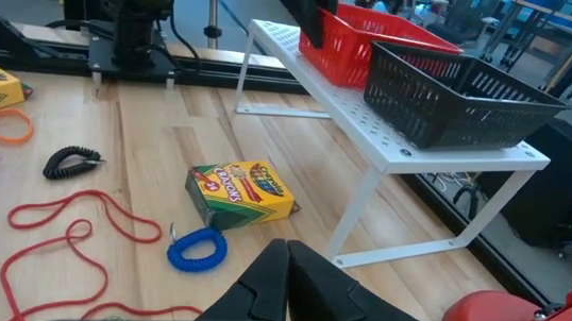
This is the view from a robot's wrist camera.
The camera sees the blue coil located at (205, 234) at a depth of 12.9 in.
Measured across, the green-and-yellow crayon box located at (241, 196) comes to 4.1 in.
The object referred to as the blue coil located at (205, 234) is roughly 2.1 in long.
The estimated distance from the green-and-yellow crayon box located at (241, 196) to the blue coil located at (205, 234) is 2.2 in.
